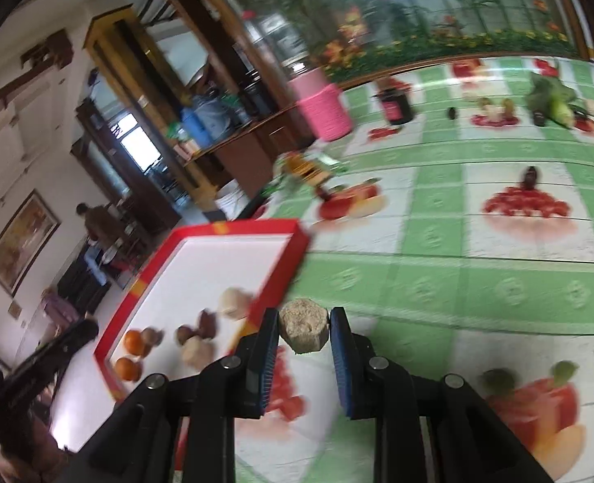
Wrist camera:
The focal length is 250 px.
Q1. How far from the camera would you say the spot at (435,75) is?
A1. Estimated at 15.2 in.

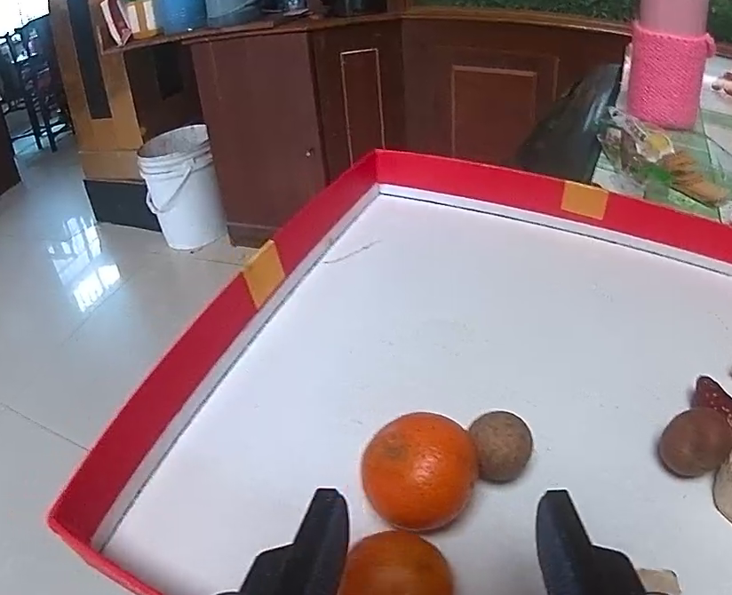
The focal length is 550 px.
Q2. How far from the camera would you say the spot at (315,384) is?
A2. Estimated at 8.2 in.

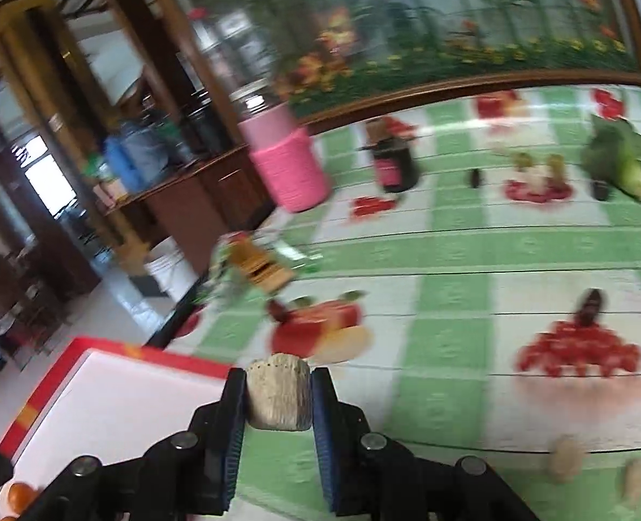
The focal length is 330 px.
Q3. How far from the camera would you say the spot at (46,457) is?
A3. Estimated at 7.7 in.

